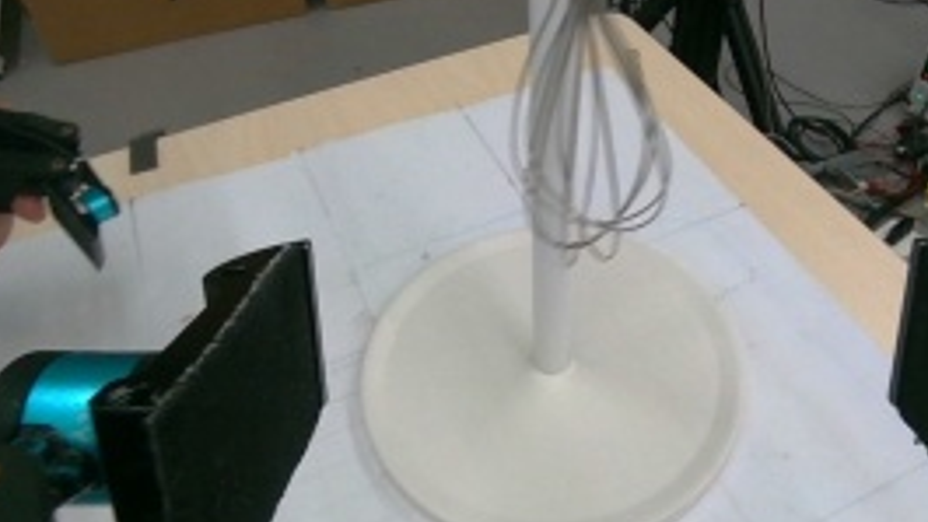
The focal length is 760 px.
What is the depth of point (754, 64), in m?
1.476
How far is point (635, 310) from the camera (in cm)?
44.1
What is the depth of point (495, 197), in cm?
52.9
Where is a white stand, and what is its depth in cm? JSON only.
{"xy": [562, 460], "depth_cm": 37.6}
